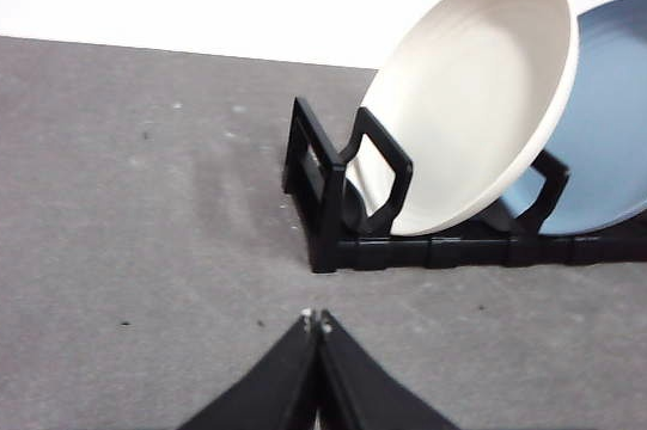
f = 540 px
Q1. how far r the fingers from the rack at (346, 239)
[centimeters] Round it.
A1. About 24 cm.

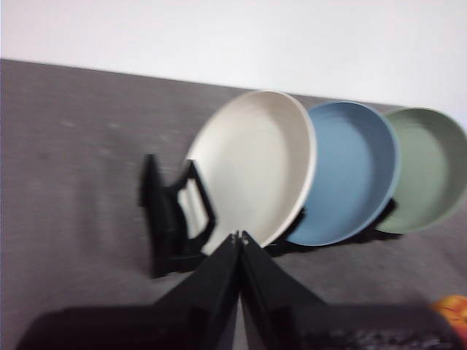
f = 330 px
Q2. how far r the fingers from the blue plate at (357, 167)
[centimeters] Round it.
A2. About 33 cm.

